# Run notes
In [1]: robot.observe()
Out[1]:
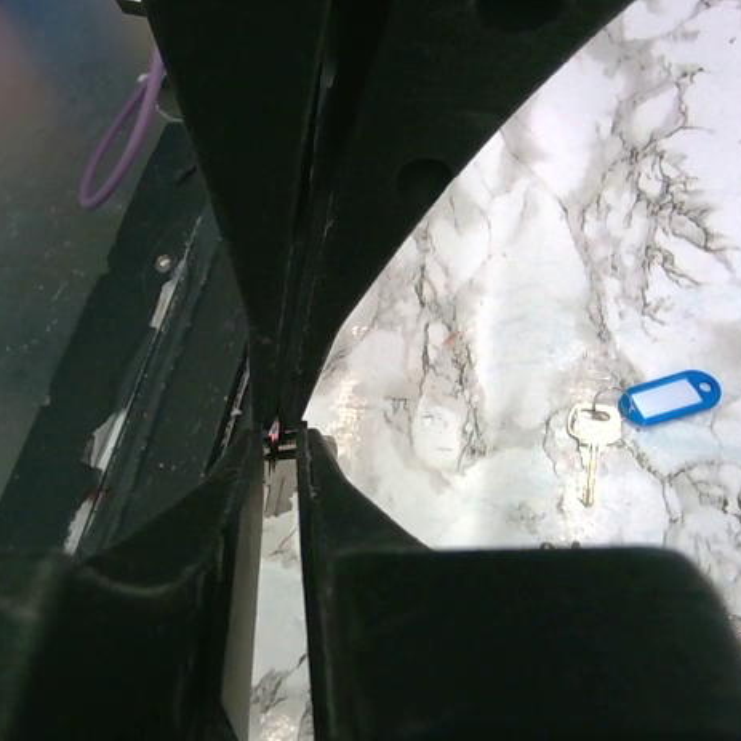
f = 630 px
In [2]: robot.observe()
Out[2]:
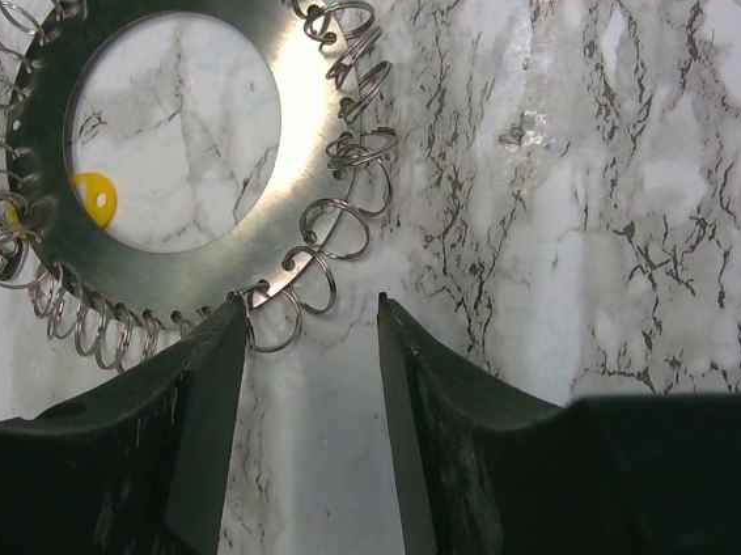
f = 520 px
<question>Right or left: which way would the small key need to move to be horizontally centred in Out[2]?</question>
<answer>right</answer>
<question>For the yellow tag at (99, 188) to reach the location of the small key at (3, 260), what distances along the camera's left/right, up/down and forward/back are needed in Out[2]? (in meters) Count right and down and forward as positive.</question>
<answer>(-0.044, 0.028, 0.011)</answer>
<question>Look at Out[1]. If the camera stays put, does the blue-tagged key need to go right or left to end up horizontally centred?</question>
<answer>left</answer>
